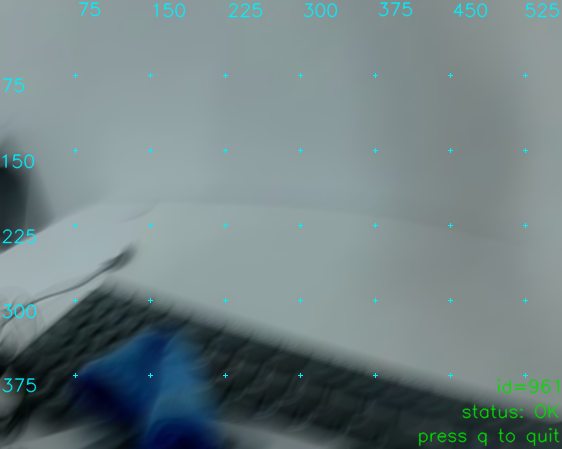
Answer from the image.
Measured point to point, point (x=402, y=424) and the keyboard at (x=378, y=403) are 1.8 cm apart.
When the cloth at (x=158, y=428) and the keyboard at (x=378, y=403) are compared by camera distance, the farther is the keyboard.
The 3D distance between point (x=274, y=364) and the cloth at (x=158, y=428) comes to 10.6 cm.
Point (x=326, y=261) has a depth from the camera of 31.7 cm.
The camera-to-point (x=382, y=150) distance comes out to 43.2 cm.
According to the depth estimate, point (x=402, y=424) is 12.5 cm from the camera.
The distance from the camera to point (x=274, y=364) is 15.8 cm.
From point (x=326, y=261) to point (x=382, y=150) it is 21.6 cm.
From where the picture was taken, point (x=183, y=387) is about 8.3 cm away.
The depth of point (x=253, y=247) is 34.5 cm.
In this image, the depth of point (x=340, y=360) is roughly 16.4 cm.
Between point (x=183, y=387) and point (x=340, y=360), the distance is 11.2 cm.
